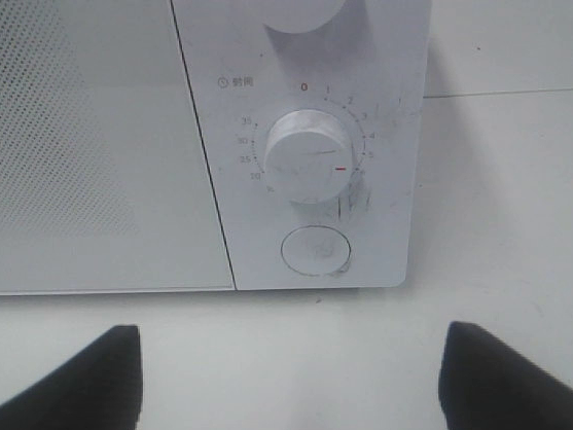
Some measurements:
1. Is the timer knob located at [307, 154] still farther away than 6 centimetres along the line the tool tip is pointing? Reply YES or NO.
YES.
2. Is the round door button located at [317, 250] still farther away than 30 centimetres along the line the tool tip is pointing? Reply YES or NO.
NO.
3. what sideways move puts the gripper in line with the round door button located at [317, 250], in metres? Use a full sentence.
For the fingers to line up with the round door button located at [317, 250], the hand should shift 0.016 metres right.
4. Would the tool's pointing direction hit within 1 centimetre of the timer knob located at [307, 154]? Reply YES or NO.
NO.
